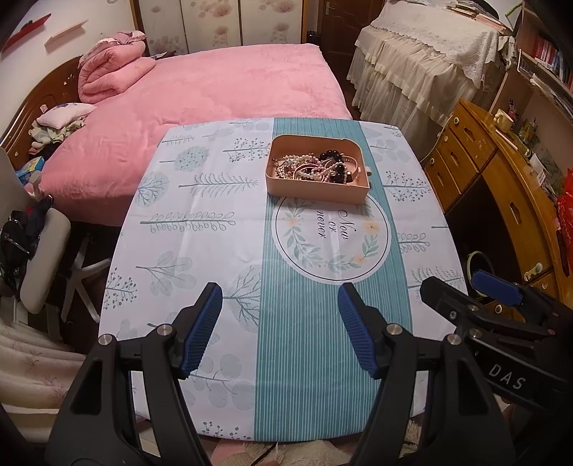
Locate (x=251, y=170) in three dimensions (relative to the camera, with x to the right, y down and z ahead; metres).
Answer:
(-0.058, -0.112, 0.429)

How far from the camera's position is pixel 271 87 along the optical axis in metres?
0.90

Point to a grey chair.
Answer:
(43, 251)

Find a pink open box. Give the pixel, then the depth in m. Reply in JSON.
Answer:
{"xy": [315, 188], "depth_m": 0.364}

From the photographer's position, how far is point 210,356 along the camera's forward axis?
25.3cm

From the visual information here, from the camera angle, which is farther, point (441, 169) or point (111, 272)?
point (441, 169)

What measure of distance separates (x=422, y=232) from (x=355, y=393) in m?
0.30

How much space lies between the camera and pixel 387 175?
16.86 inches

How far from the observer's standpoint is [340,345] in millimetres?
263

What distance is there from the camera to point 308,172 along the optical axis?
0.41 metres

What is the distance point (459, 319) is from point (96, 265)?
1410 mm

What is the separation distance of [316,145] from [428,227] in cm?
28.2

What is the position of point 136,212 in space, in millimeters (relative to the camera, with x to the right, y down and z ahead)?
(-293, -28, 379)

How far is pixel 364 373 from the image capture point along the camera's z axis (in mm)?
239

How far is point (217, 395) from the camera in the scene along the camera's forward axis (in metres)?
0.22

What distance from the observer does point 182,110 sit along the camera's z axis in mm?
821

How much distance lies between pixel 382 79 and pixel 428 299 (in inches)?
66.04

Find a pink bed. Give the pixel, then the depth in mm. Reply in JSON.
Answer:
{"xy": [215, 93], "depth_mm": 893}

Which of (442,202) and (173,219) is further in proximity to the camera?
(442,202)

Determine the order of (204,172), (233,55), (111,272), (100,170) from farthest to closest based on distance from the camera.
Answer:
1. (233,55)
2. (100,170)
3. (204,172)
4. (111,272)
